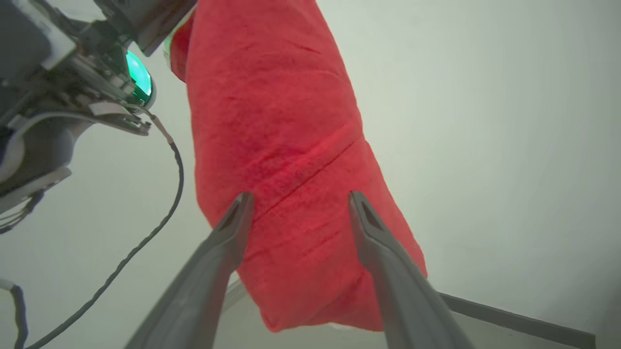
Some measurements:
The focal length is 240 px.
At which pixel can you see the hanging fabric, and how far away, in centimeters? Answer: (296, 193), 11.2 centimetres
